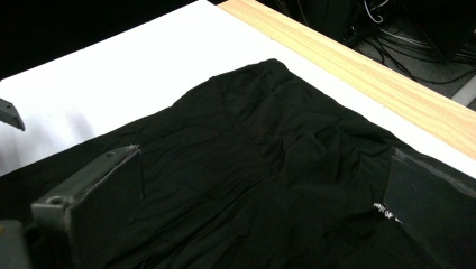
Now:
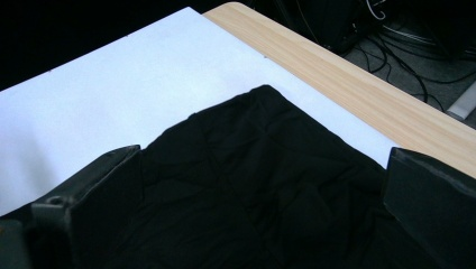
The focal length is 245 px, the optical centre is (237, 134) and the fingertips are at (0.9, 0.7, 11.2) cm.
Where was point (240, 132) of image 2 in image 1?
[251, 93]
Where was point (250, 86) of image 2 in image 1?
[259, 59]
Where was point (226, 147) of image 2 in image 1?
[239, 103]
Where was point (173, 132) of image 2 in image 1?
[195, 92]
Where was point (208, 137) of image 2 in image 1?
[224, 96]
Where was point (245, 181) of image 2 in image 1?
[255, 127]
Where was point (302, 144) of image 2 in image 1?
[302, 103]
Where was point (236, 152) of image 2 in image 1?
[248, 107]
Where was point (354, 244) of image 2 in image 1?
[342, 173]
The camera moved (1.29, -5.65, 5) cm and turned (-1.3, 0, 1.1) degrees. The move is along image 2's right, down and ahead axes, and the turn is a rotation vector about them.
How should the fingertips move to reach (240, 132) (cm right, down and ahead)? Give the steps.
Same point in image 1: (251, 93)
Lens distortion: small
Without the rotation = (251, 93) rotated by (1.3, 0, -1.1) degrees = (250, 87)
Disparity in y = 87 − 132 = -45 px
Pixels from centre = 87 − 134 = -47 px
Depth = (focal length × move down − pixels from centre × move ahead) / disparity = (245 × (-5.65) − (-47) × 5) / (-45) = (-1384.25 − (-235)) / (-45) = -1149.25 / (-45) = 25.5 cm
Right of the camera = (x − centre x) × depth / focal length = (240 − 237) × 25.5 / 245 = 0.3 cm
Down from the camera = (y − centre y) × depth / focal length = (132 − 134) × 25.5 / 245 = -0.2 cm
Offset = (right, down, depth) − fingertips = (0.3, -0.2, 25.5) − (0.9, 0.7, 11.2) = (-0.6, -0.9, 14.3) cm
Between the fingers? no
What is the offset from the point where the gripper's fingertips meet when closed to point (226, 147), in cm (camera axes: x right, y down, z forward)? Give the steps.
Same point in image 1: (239, 103)
Lens distortion: small
Without the rotation = (239, 103) rotated by (1.3, 0, -1.1) degrees = (238, 97)
Disparity in y = 97 − 147 = -50 px
Pixels from centre = 97 − 134 = -37 px
Depth = (focal length × move down − pixels from centre × move ahead) / disparity = (245 × (-5.65) − (-37) × 5) / (-50) = (-1384.25 − (-185)) / (-50) = -1199.25 / (-50) = 24.0 cm
Right of the camera = (x − centre x) × depth / focal length = (226 − 237) × 24.0 / 245 = -1.1 cm
Down from the camera = (y − centre y) × depth / focal length = (147 − 134) × 24.0 / 245 = 1.3 cm
Offset = (right, down, depth) − fingertips = (-1.1, 1.3, 24.0) − (0.9, 0.7, 11.2) = (-2.0, 0.6, 12.8) cm
Between the fingers? no
